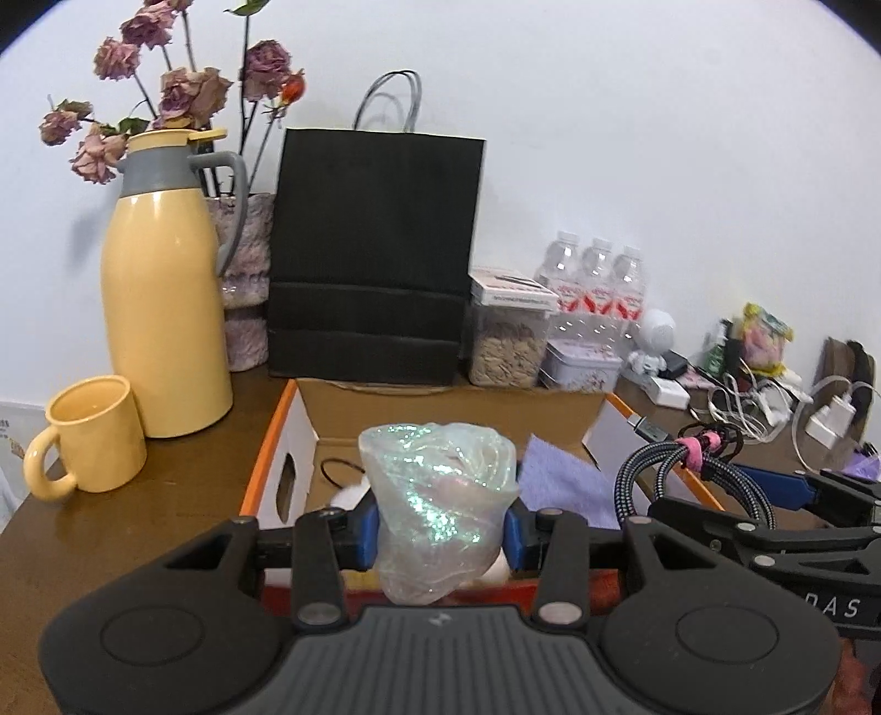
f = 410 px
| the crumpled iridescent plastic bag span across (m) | 0.04 |
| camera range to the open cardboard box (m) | 0.40 |
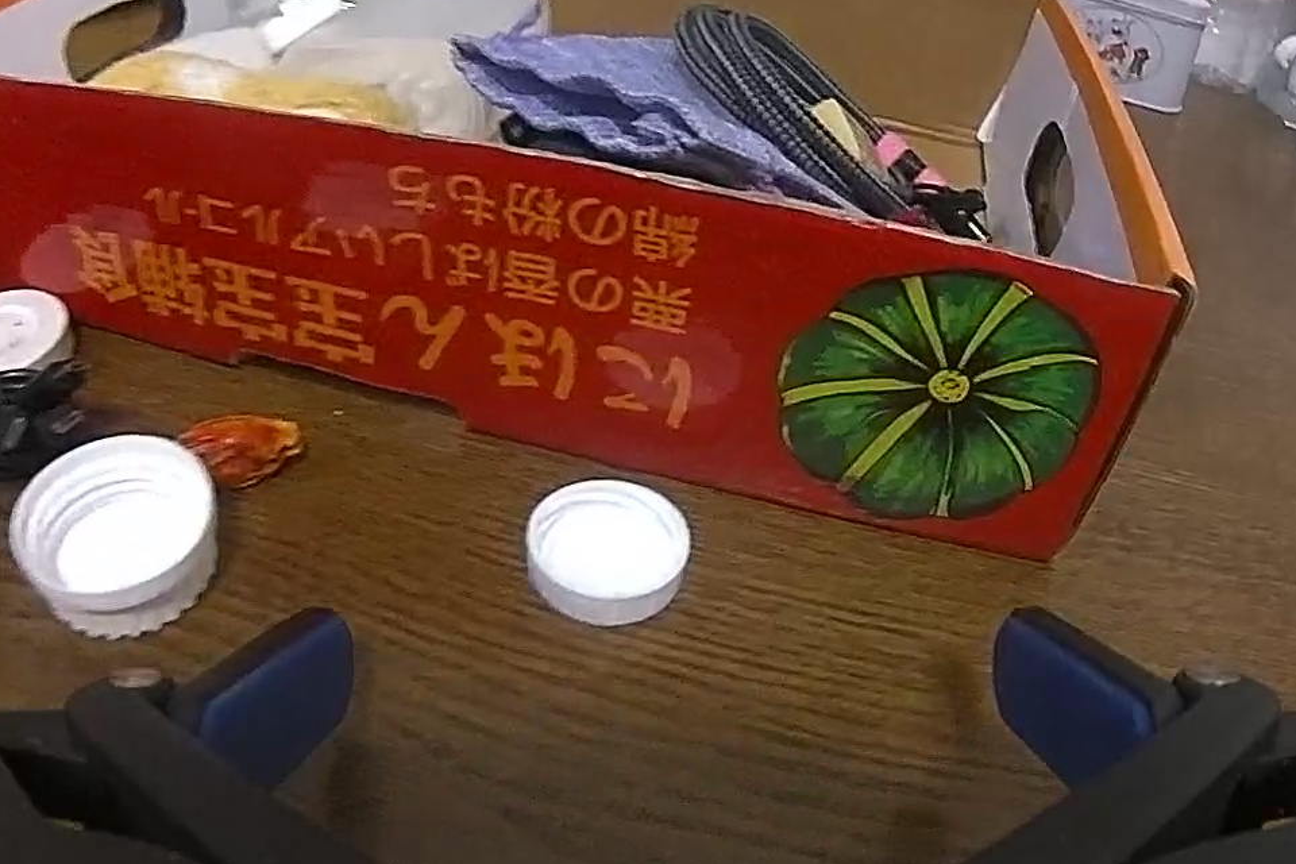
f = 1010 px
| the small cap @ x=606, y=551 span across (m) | 0.03 |
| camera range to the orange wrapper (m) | 0.20 |
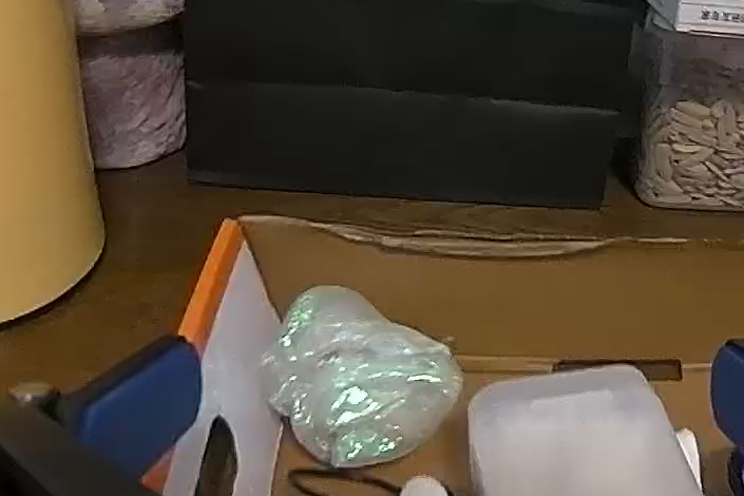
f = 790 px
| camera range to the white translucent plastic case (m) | 0.22 |
